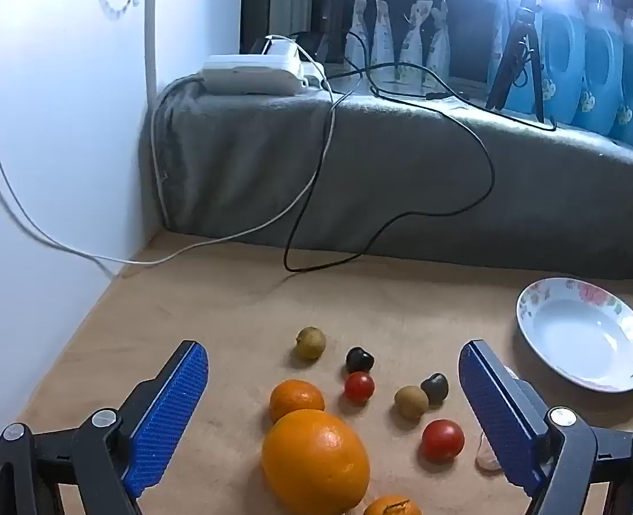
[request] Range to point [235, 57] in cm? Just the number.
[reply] 37.9
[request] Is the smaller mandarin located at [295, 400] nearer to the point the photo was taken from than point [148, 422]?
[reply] Nope.
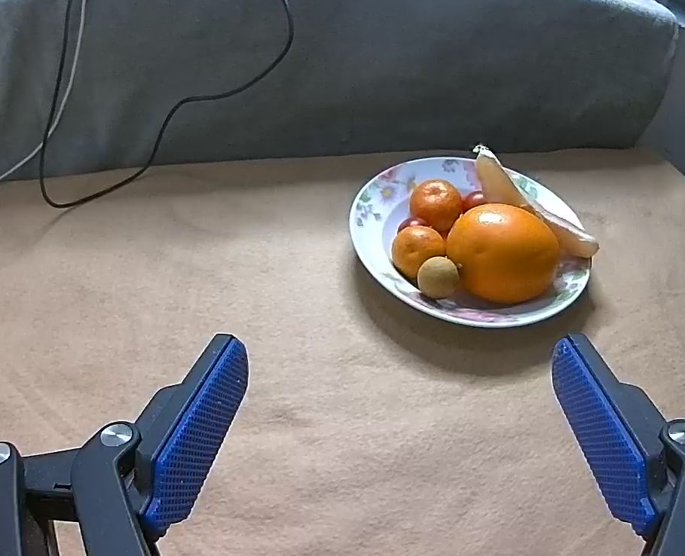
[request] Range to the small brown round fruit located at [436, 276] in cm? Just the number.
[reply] 27.7
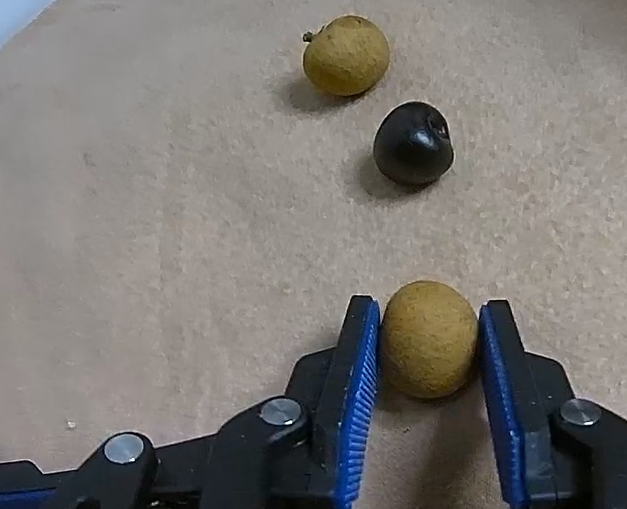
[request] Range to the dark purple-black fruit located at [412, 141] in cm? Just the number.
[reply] 13.8
